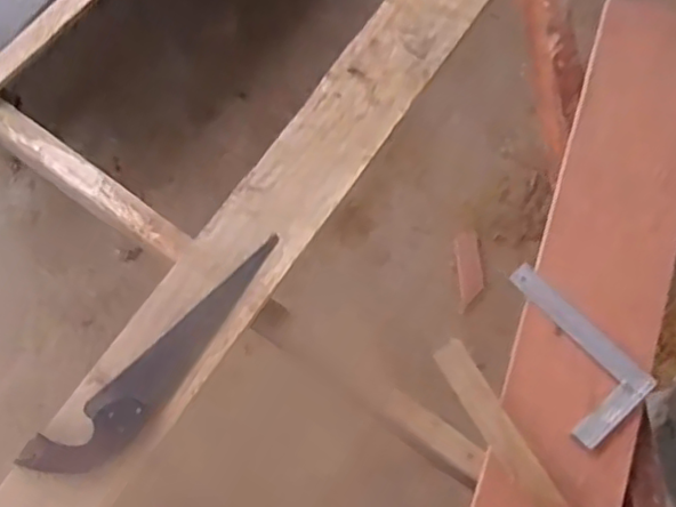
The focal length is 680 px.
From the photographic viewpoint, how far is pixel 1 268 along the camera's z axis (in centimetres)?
148.4

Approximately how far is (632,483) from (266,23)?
1296 mm

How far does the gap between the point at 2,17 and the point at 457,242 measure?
1.10m

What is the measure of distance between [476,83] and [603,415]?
96.9cm

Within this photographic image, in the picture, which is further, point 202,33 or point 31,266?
point 202,33

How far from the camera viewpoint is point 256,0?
1752mm

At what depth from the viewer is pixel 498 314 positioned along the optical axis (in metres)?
1.63

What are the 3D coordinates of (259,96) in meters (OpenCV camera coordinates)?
(-0.206, -0.391, 1.738)

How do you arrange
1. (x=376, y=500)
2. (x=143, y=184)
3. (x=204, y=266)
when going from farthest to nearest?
1. (x=143, y=184)
2. (x=376, y=500)
3. (x=204, y=266)

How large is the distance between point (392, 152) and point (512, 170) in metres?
0.29

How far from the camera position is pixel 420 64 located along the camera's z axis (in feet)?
3.95

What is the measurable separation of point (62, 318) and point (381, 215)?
2.594ft

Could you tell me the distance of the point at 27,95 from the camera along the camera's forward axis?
1497 mm

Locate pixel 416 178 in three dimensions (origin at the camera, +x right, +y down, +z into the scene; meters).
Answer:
(0.177, -0.177, 1.736)

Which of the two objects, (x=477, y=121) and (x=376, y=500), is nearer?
(x=376, y=500)

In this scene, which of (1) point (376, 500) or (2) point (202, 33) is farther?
(2) point (202, 33)

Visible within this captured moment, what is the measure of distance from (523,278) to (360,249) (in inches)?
22.55

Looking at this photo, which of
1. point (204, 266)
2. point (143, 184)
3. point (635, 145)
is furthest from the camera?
point (143, 184)

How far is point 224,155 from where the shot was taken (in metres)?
1.70

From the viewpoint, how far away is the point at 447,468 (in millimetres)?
1080

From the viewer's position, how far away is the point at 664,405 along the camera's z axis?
1312 mm

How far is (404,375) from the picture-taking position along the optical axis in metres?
1.53

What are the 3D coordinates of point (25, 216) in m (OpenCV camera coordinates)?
(-0.745, -0.091, 1.535)
